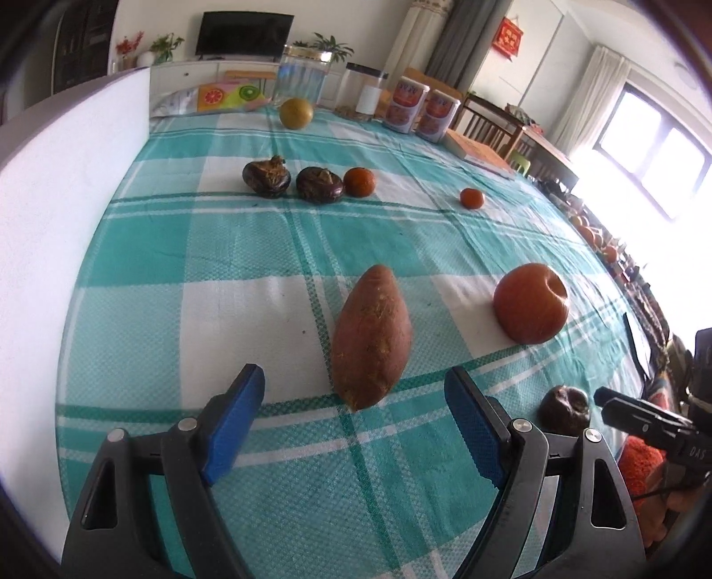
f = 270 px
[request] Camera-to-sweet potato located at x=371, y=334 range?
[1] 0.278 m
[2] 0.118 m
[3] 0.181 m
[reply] 2
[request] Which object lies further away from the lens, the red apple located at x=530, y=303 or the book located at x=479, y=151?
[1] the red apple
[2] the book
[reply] 2
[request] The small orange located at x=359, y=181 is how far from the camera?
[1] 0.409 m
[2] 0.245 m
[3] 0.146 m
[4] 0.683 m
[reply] 2
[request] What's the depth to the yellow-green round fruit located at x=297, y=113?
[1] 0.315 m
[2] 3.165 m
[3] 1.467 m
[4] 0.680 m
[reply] 1
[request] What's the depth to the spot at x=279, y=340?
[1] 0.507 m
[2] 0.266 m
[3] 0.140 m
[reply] 3
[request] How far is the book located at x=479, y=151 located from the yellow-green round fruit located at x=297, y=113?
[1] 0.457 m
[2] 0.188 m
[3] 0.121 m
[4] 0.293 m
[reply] 1
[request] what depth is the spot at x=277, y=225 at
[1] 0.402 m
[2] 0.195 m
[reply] 2
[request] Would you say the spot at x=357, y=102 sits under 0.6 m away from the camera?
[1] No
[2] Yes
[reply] 2
